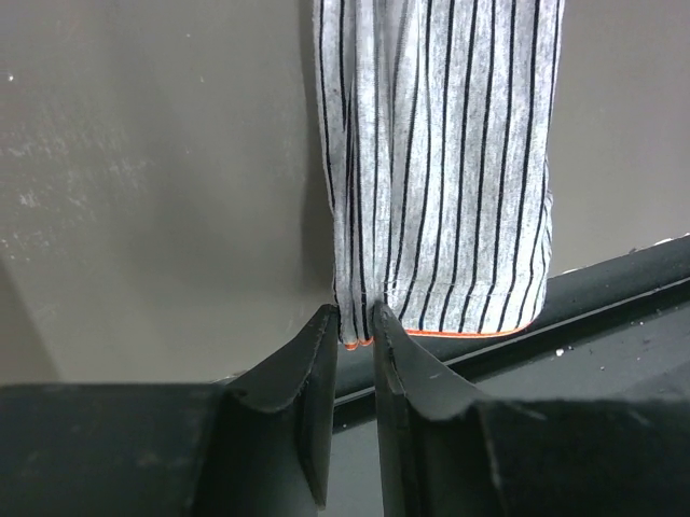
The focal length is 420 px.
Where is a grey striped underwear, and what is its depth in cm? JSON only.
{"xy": [435, 88], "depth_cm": 12.7}
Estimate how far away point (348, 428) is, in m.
0.18
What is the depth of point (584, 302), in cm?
21.6
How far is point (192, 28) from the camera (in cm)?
12.0
